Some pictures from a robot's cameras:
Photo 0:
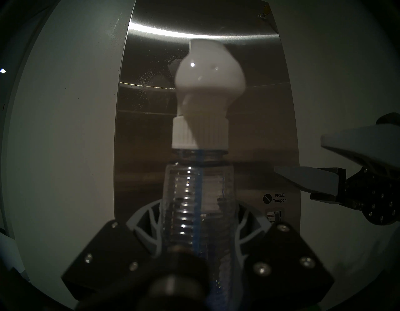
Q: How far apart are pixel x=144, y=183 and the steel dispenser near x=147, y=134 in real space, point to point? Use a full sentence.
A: Measured point to point, pixel x=144, y=183 and the steel dispenser near x=147, y=134 are 7.0 cm apart.
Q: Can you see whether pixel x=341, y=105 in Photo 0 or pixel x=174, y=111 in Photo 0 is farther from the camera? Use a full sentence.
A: Of the two, pixel x=341, y=105 in Photo 0 and pixel x=174, y=111 in Photo 0, the farther is pixel x=341, y=105 in Photo 0.
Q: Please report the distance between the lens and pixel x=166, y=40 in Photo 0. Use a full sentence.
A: Pixel x=166, y=40 in Photo 0 lies at roughly 23.4 cm from the camera.
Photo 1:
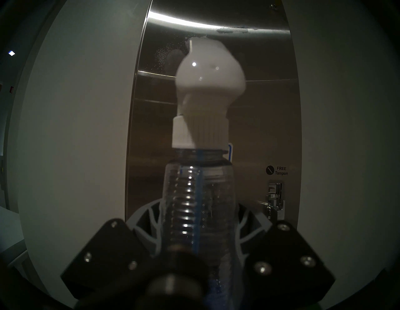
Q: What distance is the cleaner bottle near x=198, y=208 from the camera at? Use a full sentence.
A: The cleaner bottle near x=198, y=208 appears at a camera distance of 7.7 cm.
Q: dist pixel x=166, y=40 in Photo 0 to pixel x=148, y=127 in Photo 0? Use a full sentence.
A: The distance separating pixel x=166, y=40 in Photo 0 and pixel x=148, y=127 in Photo 0 is roughly 15.5 cm.
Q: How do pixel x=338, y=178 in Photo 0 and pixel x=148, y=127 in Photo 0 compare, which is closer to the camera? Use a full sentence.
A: Between pixel x=338, y=178 in Photo 0 and pixel x=148, y=127 in Photo 0, the one more in the foreground is pixel x=338, y=178 in Photo 0.
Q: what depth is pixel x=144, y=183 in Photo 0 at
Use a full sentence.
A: The estimated depth of pixel x=144, y=183 in Photo 0 from the camera is 21.2 cm.
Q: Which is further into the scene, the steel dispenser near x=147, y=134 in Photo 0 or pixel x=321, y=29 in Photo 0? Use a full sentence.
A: Of the steel dispenser near x=147, y=134 in Photo 0 and pixel x=321, y=29 in Photo 0, the one sitting further away is pixel x=321, y=29 in Photo 0.
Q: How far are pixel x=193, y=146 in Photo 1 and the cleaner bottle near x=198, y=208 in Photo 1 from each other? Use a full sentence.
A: A string stretched from pixel x=193, y=146 in Photo 1 to the cleaner bottle near x=198, y=208 in Photo 1 would measure 3.3 cm.
